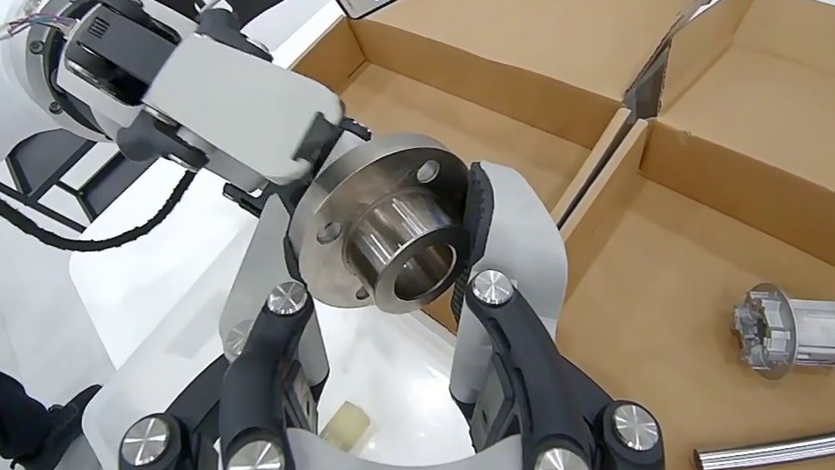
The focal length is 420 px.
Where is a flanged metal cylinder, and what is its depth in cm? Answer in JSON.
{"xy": [375, 233], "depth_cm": 11.1}
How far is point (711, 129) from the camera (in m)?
0.293
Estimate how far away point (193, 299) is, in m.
0.404
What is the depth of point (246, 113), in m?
0.105
